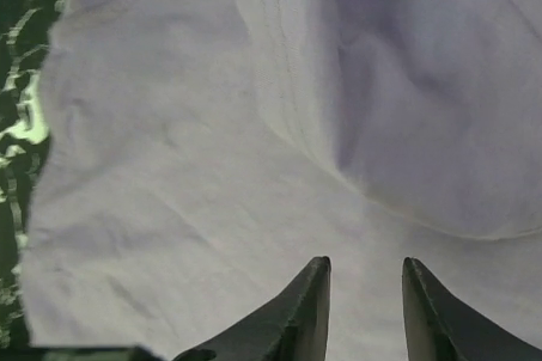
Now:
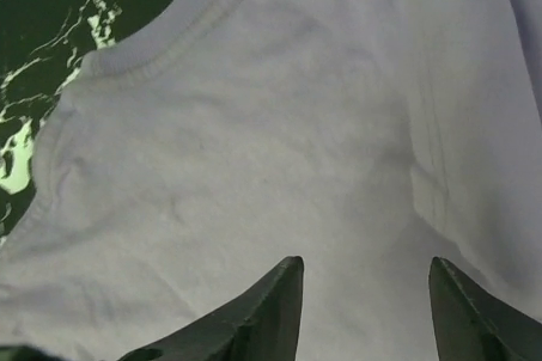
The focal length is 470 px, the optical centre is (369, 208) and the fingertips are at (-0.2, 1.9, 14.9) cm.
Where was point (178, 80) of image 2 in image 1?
[150, 3]
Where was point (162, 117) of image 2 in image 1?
[141, 44]
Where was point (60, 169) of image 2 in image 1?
[63, 111]
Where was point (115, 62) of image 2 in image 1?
out of view
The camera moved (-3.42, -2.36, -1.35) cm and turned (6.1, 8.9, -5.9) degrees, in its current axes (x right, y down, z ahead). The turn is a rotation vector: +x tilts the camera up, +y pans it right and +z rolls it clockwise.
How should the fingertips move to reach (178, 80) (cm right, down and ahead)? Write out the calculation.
Same point in image 1: (150, 3)
Lens distortion: small
Corrected for the turn = (150, 3) rotated by (-6.1, -8.9, 5.9) degrees = (88, 20)
Parallax in x = 88 - 178 = -90 px
Pixels from centre = 88 - 369 = -281 px
Depth = (focal length · move right - pixels from centre · move ahead) / parallax = (470 · (-3.42) - (-281) · (-1.35)) / (-90) = (-1607.4 - 379.35) / (-90) = -1986.75 / (-90) = 22.1 cm
Right of the camera = (x - centre x) · depth / focal length = (178 - 369) · 22.1 / 470 = -9.0 cm
Down from the camera = (y - centre y) · depth / focal length = (80 - 208) · 22.1 / 470 = -6.0 cm
From the fingertips = (right, down, depth) - fingertips = (-9.0, -6.0, 22.1) - (-0.2, 1.9, 14.9) = (-8.8, -7.9, 7.2) cm
Would closing now pinch that exact spot? no
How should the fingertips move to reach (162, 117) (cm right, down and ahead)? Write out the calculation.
Same point in image 1: (141, 44)
Lens distortion: small
Corrected for the turn = (141, 44) rotated by (-6.1, -8.9, 5.9) degrees = (70, 59)
Parallax in x = 70 - 162 = -92 px
Pixels from centre = 70 - 369 = -299 px
Depth = (focal length · move right - pixels from centre · move ahead) / parallax = (470 · (-3.42) - (-299) · (-1.35)) / (-92) = (-1607.4 - 403.65) / (-92) = -2011.05 / (-92) = 21.9 cm
Right of the camera = (x - centre x) · depth / focal length = (162 - 369) · 21.9 / 470 = -9.6 cm
Down from the camera = (y - centre y) · depth / focal length = (117 - 208) · 21.9 / 470 = -4.2 cm
From the fingertips = (right, down, depth) - fingertips = (-9.6, -4.2, 21.9) - (-0.2, 1.9, 14.9) = (-9.4, -6.1, 7.0) cm
Would closing now pinch that exact spot? no
